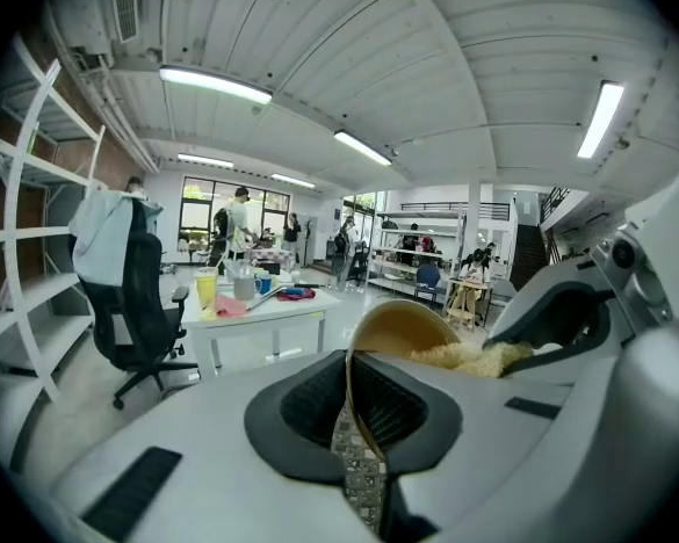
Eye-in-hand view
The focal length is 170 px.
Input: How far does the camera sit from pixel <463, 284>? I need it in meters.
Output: It's about 1.996 m away.
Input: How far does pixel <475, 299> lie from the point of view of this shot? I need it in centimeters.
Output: Around 210.2 cm.
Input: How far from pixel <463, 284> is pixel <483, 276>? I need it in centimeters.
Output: My estimate is 67.6 cm.
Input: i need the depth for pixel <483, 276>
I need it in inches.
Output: Pixel <483, 276> sits about 89.0 in away.
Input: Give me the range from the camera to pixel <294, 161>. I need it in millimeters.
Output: I'd say 3575 mm.
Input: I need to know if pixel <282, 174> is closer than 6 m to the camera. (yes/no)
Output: yes
